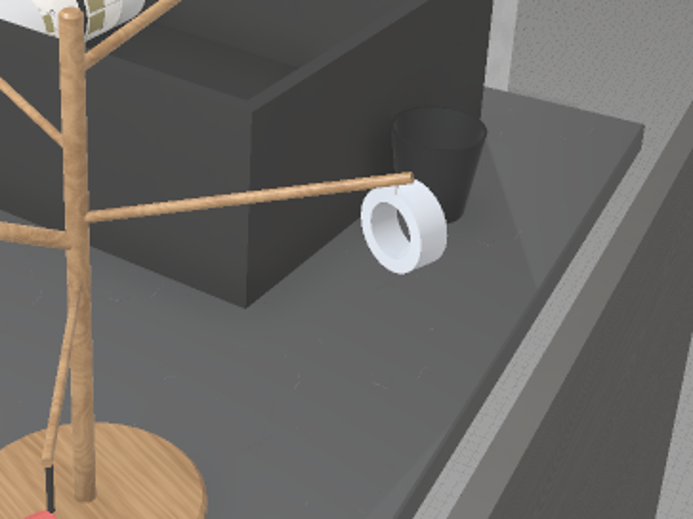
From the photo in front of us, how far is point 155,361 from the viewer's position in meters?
1.114

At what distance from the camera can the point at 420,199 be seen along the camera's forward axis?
0.804 m

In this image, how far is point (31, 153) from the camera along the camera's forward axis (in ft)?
4.036

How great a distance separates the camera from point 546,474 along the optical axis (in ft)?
3.219

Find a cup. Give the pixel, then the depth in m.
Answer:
[440,165], 1.259 m

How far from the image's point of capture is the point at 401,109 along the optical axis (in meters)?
1.308

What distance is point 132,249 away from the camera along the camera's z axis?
1.216 m

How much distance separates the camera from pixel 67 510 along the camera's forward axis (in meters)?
0.956
